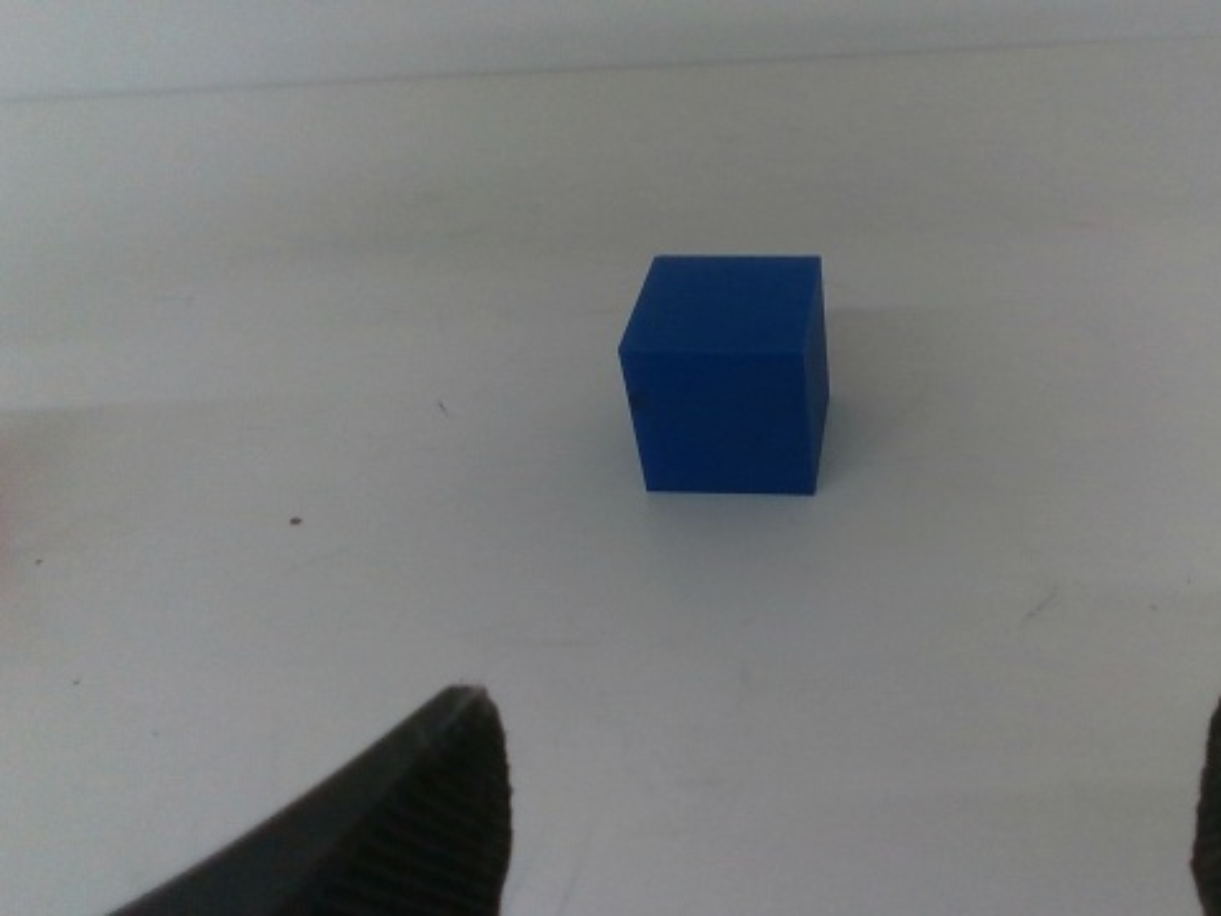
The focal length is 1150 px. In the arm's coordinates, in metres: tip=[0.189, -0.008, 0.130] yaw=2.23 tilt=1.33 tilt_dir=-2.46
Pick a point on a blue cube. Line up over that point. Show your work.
Blue cube: pixel (723, 375)
Spot straight below the gripper: below the image
Error right in the image ≈ -0.031 m
Error up in the image ≈ 0.191 m
Image right, in the arm's axes = (cos(yaw), sin(yaw)) = (cos(2.23), sin(2.23)) = (-0.612, 0.790)
Image up, in the arm's axes = (-sin(yaw), cos(yaw)) = (-0.790, -0.612)
Move = error right * image right + error up * image up = -0.031 * (-0.612, 0.790) + 0.191 * (-0.790, -0.612) = (-0.132, -0.141) m
Target = tip + move = (0.189, -0.008) + (-0.132, -0.141) = (0.057, -0.149) m
Distance to move = sqrt((-0.132)^2 + (-0.141)^2) = 0.193 m
Lined up before the move (within 0.02 m)? 0.193 >= 0.02, so no
